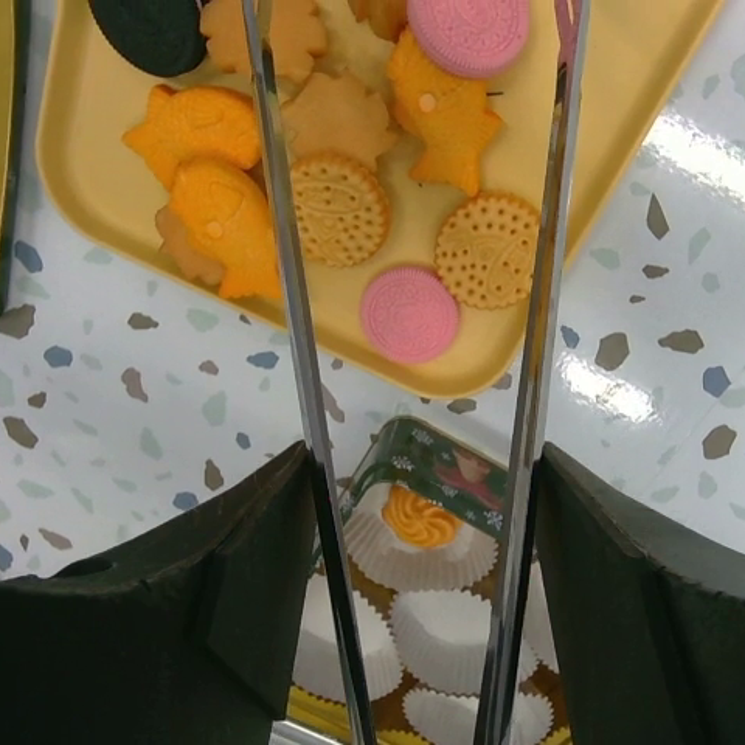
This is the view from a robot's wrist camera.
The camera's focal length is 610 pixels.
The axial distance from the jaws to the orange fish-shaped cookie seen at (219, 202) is 12 centimeters.
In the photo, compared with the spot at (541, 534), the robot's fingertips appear higher.
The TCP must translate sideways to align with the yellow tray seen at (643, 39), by 8 centimeters right.
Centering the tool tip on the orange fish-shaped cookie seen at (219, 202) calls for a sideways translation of 8 centimeters left.
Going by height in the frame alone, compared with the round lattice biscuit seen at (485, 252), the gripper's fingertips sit lower.
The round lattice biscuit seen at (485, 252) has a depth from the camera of 25 centimeters.
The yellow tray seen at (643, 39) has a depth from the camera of 22 centimeters.
